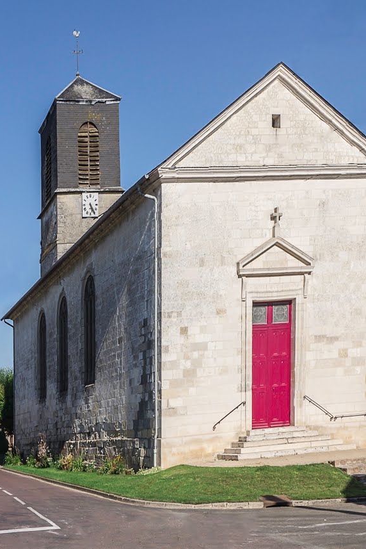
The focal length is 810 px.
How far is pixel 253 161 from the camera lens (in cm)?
1930

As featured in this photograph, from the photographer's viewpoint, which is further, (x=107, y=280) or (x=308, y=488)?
(x=107, y=280)

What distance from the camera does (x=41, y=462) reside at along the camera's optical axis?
29.4 meters

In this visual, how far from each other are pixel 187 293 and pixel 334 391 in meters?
4.28

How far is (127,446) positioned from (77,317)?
800cm

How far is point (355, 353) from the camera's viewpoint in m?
19.5

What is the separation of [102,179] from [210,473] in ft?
70.0

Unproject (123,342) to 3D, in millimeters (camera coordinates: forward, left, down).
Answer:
(21390, 1566, 1795)

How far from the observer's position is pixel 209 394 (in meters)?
18.3

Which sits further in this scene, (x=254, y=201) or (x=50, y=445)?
(x=50, y=445)

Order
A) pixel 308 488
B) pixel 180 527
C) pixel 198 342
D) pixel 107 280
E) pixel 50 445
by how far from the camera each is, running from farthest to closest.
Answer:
1. pixel 50 445
2. pixel 107 280
3. pixel 198 342
4. pixel 308 488
5. pixel 180 527

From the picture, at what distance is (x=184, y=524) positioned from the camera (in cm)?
1156

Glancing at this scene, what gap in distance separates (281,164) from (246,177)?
0.96m

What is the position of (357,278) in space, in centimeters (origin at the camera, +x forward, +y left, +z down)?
(1963, -424, 9)

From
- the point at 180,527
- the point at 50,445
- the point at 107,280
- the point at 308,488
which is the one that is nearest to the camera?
the point at 180,527

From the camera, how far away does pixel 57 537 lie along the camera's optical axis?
10.5 metres

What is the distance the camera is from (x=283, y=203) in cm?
1936

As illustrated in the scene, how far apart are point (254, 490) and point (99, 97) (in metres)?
24.7

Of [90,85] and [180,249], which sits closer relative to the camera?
[180,249]

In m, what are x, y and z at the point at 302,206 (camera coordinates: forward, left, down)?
(19.47, -2.89, -1.63)

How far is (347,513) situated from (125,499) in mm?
4561

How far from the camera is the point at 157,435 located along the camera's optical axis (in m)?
18.2

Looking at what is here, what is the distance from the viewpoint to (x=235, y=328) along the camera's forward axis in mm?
18743
